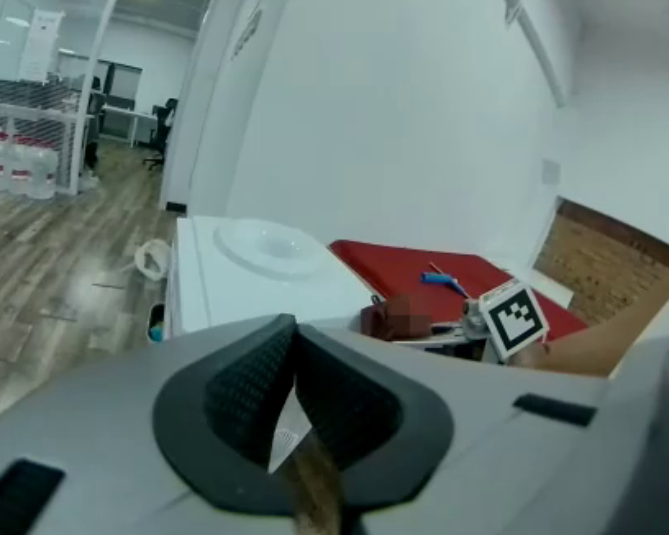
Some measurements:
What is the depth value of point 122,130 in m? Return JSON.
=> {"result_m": 3.54}
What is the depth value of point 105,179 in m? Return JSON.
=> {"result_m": 2.08}
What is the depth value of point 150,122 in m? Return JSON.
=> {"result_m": 3.64}
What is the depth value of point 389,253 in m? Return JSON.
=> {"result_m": 0.95}
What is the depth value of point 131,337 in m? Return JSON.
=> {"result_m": 0.95}
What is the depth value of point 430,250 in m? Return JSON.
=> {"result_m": 1.23}
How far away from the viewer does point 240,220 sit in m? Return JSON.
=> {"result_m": 0.41}
